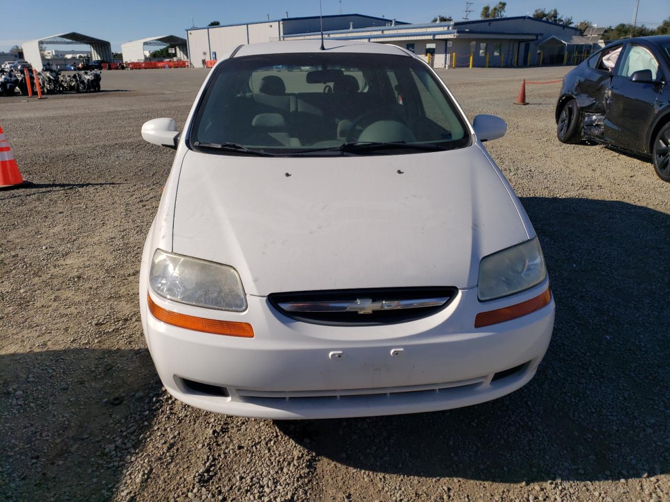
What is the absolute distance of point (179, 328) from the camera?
1.94 m

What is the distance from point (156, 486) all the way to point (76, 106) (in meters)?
17.6

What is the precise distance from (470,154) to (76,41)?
3452 inches

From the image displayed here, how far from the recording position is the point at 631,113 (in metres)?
6.38

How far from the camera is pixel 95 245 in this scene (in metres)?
4.48

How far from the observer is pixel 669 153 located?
588cm

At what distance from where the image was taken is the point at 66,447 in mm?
2225

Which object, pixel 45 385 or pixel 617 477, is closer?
pixel 617 477

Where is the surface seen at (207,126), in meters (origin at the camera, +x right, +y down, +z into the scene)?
(-0.75, -0.73, 3.00)

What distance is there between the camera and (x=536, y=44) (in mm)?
56031

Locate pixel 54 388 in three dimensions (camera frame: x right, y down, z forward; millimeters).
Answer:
(-1437, 704, 2613)

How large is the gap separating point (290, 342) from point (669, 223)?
4487 millimetres

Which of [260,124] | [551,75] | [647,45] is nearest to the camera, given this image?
[260,124]

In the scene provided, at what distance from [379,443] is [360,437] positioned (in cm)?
9

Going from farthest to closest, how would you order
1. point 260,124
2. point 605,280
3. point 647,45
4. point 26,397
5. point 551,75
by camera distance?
point 551,75, point 647,45, point 605,280, point 260,124, point 26,397

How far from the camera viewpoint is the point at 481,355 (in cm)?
194

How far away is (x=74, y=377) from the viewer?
2.70 metres

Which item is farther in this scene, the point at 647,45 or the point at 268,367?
the point at 647,45

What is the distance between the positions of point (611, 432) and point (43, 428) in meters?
2.59

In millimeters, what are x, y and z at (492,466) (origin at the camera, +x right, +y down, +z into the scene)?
(667, 912, 2154)

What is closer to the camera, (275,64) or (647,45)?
(275,64)

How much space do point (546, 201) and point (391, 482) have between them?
4226mm

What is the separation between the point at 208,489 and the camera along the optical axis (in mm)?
2039
